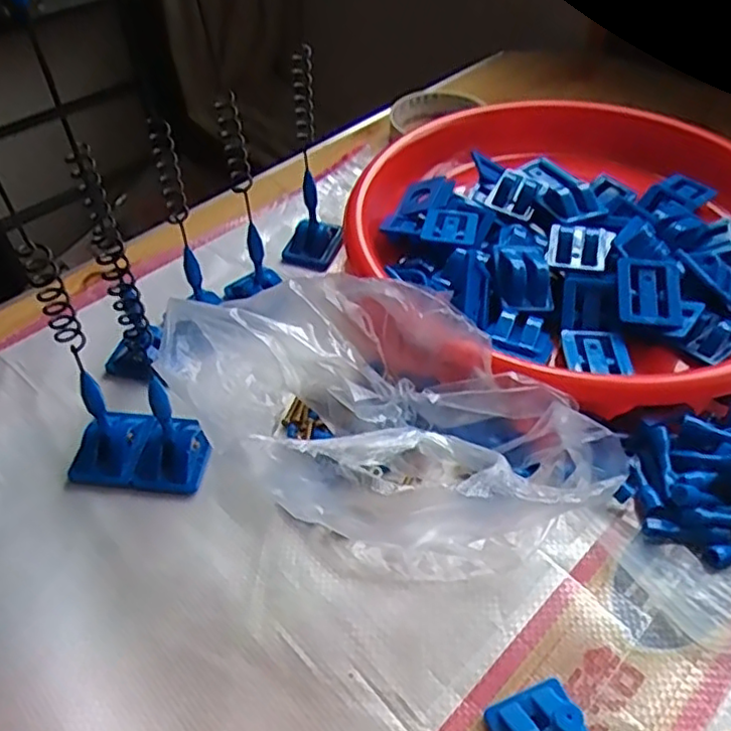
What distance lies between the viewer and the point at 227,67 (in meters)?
1.097

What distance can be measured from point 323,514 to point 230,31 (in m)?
1.019

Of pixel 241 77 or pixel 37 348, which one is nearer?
pixel 37 348

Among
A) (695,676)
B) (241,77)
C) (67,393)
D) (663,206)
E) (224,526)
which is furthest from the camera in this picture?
(241,77)

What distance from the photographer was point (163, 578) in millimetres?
307

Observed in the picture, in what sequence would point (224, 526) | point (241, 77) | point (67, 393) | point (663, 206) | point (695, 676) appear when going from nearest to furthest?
1. point (695, 676)
2. point (224, 526)
3. point (67, 393)
4. point (663, 206)
5. point (241, 77)

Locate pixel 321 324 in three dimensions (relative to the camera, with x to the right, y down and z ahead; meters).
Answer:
(-0.022, -0.020, 0.333)

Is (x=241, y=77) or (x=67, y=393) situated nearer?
(x=67, y=393)

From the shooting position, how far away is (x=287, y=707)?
0.269 m

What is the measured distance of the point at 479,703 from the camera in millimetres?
270

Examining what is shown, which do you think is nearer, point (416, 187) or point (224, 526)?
point (224, 526)

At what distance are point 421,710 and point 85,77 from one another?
1151mm

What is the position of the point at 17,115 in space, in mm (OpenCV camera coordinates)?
(-613, -441, 1169)

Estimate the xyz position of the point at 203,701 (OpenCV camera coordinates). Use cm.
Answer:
(-6.6, 13.8, 27.3)

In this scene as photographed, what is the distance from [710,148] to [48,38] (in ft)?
3.110

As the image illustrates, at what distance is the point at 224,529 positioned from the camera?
32.5 cm

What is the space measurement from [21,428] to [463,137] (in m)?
0.360

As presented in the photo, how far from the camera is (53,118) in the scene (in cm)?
119.5

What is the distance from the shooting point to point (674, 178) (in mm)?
499

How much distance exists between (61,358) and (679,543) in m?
0.344

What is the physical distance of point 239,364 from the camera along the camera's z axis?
0.356 metres

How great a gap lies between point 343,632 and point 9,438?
0.214 metres

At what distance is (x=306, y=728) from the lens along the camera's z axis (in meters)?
0.264
